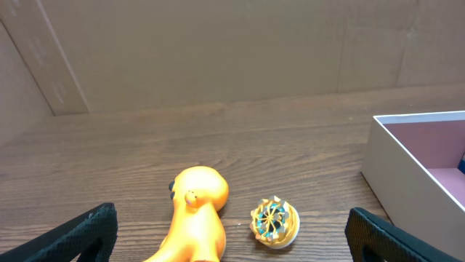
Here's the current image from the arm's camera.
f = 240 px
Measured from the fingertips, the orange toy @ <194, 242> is 13.0 centimeters away.
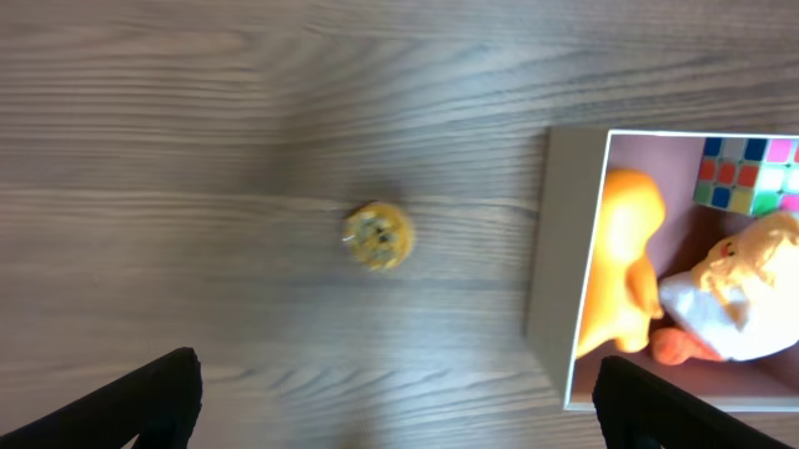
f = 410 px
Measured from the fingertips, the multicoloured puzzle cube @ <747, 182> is 32.4 centimeters away.
